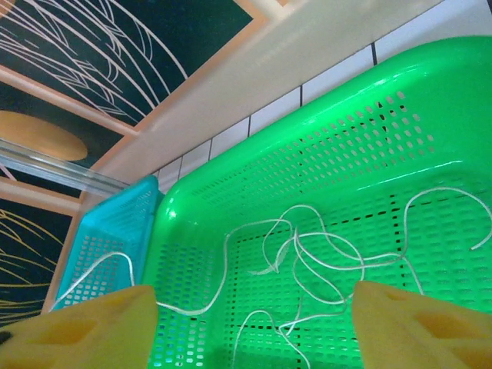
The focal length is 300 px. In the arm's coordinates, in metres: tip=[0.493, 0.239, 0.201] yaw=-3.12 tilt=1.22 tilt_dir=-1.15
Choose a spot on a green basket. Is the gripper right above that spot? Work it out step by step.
Green basket: pixel (403, 130)
Going straight down, the gripper lands at: (453, 343)
Offset right in the picture ≈ 0.030 m (measured in the arm's xy plane; from this camera angle, the point appears left of the landing spot)
Offset up in the picture ≈ 0.131 m
Picture right, in the arm's axes = (cos(yaw), sin(yaw)) = (cos(-3.12), sin(-3.12)) = (-1.000, -0.022)
Picture up, in the arm's axes = (-sin(yaw), cos(yaw)) = (0.022, -1.000)
Move = offset right · picture right + offset up · picture up = 0.030 · (-1.000, -0.022) + 0.131 · (0.022, -1.000) = (-0.027, -0.132) m
New position = tip + move = (0.493, 0.239) + (-0.027, -0.132) = (0.466, 0.107) m
Length of the move = √((-0.027)² + (-0.132)²) = 0.135 m
Lined up (within 0.02 m)? 0.135 ≥ 0.02, so no
